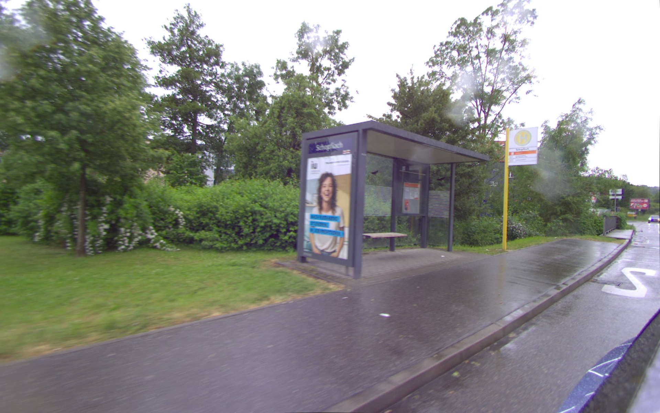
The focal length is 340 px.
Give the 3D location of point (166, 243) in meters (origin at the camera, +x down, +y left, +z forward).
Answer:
(1.22, 4.97, 10.66)

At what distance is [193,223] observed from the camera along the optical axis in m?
11.0

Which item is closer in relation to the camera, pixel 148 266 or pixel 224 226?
pixel 148 266

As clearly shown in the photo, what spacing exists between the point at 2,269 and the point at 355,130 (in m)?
7.50

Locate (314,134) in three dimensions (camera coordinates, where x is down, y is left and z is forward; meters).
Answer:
(-1.24, 0.20, 6.49)

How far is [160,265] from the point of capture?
305 inches

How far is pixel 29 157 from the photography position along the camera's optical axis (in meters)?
6.84

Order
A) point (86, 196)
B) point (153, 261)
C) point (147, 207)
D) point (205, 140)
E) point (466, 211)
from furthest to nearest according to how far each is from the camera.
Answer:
point (205, 140)
point (466, 211)
point (147, 207)
point (86, 196)
point (153, 261)

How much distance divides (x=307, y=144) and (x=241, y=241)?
4.79 m

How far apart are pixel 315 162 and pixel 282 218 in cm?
437

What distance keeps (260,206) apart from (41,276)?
18.3 feet

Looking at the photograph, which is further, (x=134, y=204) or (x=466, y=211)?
(x=466, y=211)

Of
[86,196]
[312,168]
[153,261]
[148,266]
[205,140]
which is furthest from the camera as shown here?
[205,140]

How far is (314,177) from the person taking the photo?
254 inches

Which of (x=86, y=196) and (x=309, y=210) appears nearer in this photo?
(x=309, y=210)

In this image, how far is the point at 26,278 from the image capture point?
604 centimetres

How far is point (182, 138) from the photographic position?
2716 centimetres

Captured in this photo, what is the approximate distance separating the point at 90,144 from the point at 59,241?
2.99 m

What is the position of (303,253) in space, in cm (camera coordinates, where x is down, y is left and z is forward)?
(95, 44, 658)

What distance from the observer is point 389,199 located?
28.5ft

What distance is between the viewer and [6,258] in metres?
7.82

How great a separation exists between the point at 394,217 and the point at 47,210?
9946 millimetres

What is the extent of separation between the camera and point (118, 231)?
950cm
